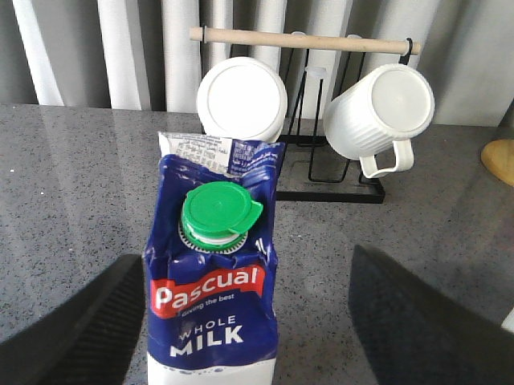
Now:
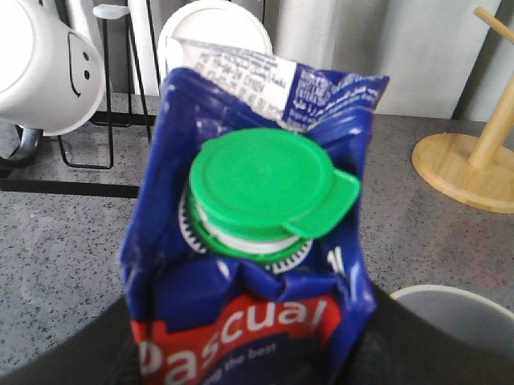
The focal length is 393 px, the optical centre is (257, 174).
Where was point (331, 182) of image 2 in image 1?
moved
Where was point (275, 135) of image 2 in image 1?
moved
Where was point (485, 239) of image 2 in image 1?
out of view
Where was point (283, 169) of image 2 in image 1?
moved
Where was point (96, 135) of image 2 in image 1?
hidden
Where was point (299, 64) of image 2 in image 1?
moved
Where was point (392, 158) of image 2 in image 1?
[467, 161]
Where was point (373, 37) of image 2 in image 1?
[447, 66]
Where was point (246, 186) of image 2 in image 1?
moved
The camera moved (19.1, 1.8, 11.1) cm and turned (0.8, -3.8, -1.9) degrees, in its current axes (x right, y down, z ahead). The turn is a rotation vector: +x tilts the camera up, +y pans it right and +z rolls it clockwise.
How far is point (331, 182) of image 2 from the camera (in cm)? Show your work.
Match in image 1: it moved, so can't triangulate
Depth ≈ 7.3 cm
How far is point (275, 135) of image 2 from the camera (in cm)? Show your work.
Match in image 1: it moved, so can't triangulate
Depth ≈ 7.9 cm
